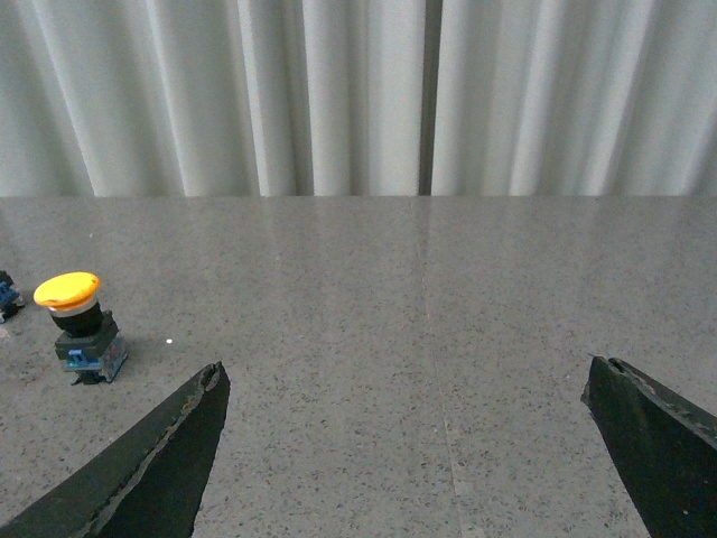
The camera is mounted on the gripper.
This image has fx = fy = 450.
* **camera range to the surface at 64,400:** 30.9 centimeters
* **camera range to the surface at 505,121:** 63.4 centimeters
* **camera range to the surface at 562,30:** 56.2 centimeters
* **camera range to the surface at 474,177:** 67.8 centimeters
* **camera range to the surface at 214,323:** 38.6 centimeters
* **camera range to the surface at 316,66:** 59.0 centimeters
